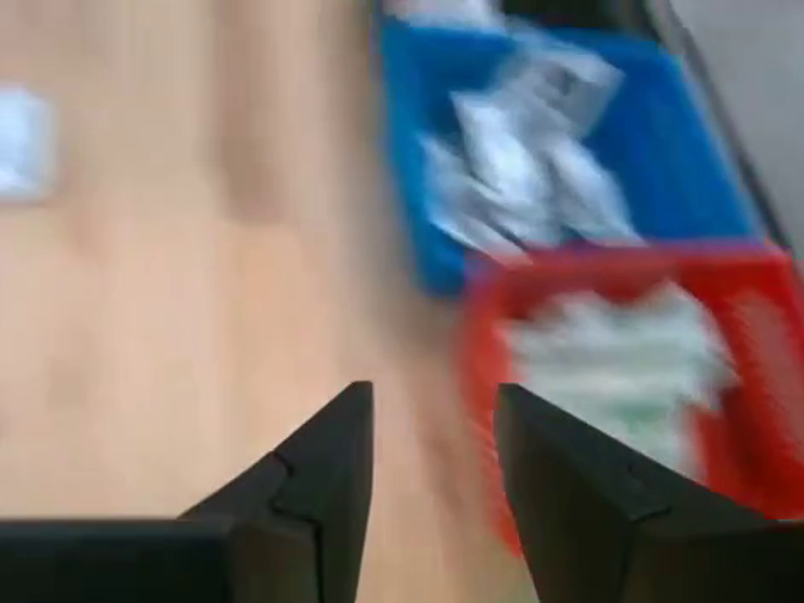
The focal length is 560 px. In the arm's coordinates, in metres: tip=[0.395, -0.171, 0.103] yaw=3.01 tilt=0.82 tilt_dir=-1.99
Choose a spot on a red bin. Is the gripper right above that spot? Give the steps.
Red bin: at (792, 393)
Going straight down, the gripper lands at: (322, 473)
Gap right in the picture ~ 0.192 m
Gap up in the picture ~ 0.035 m
Picture right, in the arm's axes = (cos(yaw), sin(yaw)) = (cos(3.01), sin(3.01)) = (-0.991, 0.131)
Picture up, in the arm's axes = (-sin(yaw), cos(yaw)) = (-0.131, -0.991)
Move = gap right * picture right + gap up * picture up = 0.192 * (-0.991, 0.131) + 0.035 * (-0.131, -0.991) = (-0.195, -0.010) m
New position = tip + move = (0.395, -0.171) + (-0.195, -0.010) = (0.200, -0.181) m
Distance to move = sqrt((-0.195)**2 + (-0.010)**2) = 0.195 m
Lined up (within 0.02 m)? 0.195 >= 0.02, so no
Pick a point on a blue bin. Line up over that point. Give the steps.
Blue bin: at (570, 154)
Going straight down, the gripper lands at: (322, 473)
Gap right in the picture ~ 0.111 m
Gap up in the picture ~ 0.154 m
Picture right, in the arm's axes = (cos(yaw), sin(yaw)) = (cos(3.01), sin(3.01)) = (-0.991, 0.131)
Picture up, in the arm's axes = (-sin(yaw), cos(yaw)) = (-0.131, -0.991)
Move = gap right * picture right + gap up * picture up = 0.111 * (-0.991, 0.131) + 0.154 * (-0.131, -0.991) = (-0.130, -0.138) m
New position = tip + move = (0.395, -0.171) + (-0.130, -0.138) = (0.265, -0.309) m
Distance to move = sqrt((-0.130)**2 + (-0.138)**2) = 0.190 m
Lined up to begin with (within 0.02 m)? 0.190 >= 0.02, so no
